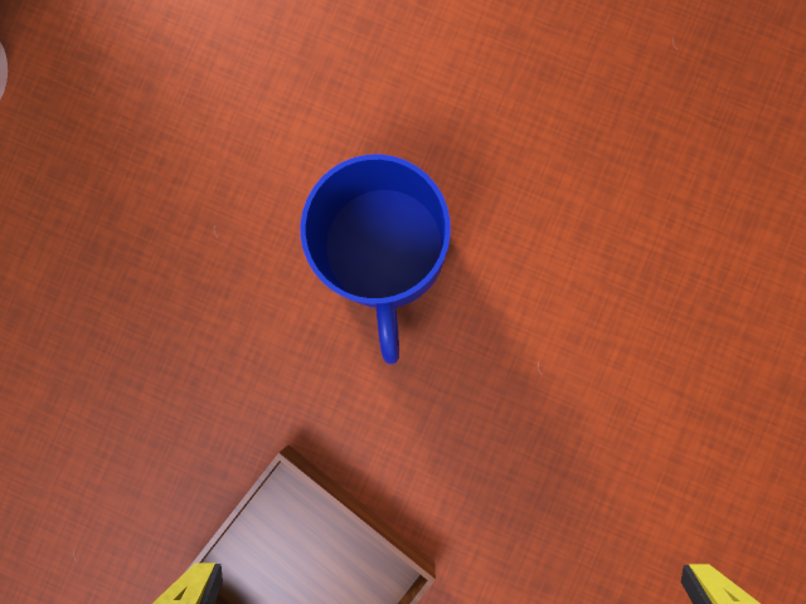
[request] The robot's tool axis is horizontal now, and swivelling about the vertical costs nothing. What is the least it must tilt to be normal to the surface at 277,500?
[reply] about 90°
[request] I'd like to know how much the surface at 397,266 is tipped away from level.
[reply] about 0°
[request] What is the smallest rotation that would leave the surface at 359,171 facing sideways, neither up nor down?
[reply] about 0°
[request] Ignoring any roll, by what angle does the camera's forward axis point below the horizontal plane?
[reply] about 87°
